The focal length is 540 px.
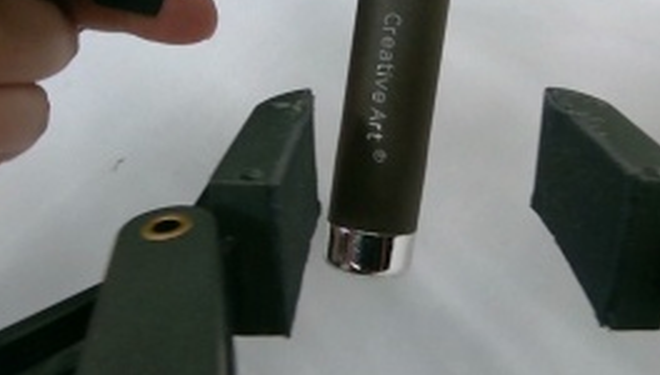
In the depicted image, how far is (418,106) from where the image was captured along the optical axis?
0.102 metres

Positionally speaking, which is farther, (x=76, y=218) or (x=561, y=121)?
(x=76, y=218)

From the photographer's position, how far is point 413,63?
3.95 inches

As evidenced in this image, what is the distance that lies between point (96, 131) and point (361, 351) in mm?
205

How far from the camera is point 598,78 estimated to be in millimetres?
213

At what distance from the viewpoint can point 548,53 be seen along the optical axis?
0.757 ft

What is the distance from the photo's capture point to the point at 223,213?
8.0 centimetres

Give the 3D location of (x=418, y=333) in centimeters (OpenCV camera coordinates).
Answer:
(2.9, 4.7, 17.6)

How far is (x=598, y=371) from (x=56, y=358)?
0.139 meters

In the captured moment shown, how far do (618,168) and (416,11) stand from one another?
4.7 centimetres

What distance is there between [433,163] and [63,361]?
16.6 cm

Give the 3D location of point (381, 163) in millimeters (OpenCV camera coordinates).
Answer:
(10, -5, 102)

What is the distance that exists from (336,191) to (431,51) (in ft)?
0.107

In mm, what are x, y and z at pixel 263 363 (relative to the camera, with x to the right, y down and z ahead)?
(-21, 59, 190)

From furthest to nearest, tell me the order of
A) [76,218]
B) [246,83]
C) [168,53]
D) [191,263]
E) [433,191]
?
[168,53] → [246,83] → [76,218] → [433,191] → [191,263]

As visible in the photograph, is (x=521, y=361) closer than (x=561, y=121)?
No

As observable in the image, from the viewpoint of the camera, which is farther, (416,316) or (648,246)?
(416,316)

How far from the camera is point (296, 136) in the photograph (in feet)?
0.308

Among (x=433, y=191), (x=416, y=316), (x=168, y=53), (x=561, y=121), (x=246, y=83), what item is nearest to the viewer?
(x=561, y=121)

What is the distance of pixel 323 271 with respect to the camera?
20.4 centimetres

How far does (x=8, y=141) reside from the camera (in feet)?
0.431

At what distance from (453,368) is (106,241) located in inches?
6.45

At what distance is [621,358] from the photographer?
150 mm
